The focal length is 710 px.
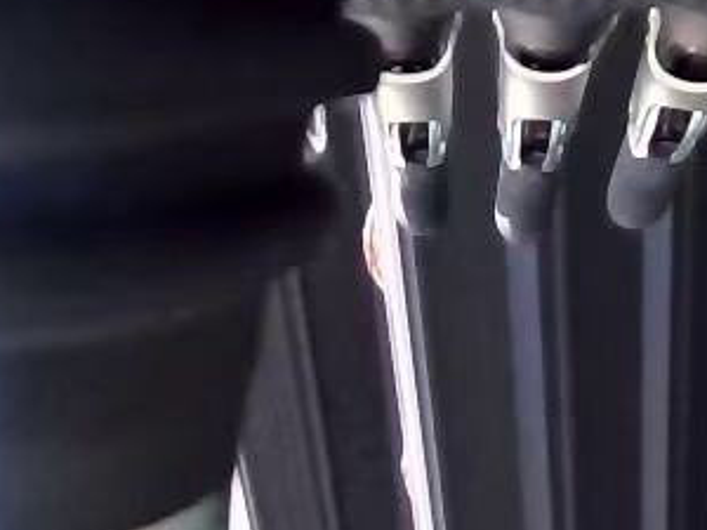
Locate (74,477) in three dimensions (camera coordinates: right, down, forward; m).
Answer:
(-0.024, 0.018, 0.062)

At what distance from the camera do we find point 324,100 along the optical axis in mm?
64

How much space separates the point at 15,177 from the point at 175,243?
0.011m

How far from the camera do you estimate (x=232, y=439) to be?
7.3cm

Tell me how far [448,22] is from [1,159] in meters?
0.085

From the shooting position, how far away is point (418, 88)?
0.140m

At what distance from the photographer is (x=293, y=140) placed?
0.210 feet

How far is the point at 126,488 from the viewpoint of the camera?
0.064m

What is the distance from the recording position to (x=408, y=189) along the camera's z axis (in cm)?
17.6

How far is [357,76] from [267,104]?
0.43 inches

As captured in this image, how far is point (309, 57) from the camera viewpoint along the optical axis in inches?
2.37

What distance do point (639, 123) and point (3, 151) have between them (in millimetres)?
122

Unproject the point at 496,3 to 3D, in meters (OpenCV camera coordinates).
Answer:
(0.016, -0.028, 0.081)

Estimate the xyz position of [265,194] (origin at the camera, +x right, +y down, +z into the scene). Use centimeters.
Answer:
(-0.7, -0.6, 6.3)

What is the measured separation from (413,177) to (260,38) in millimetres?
114

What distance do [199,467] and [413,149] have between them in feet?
0.342

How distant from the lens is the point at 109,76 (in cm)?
4.9

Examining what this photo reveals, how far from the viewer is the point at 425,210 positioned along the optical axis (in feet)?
0.600
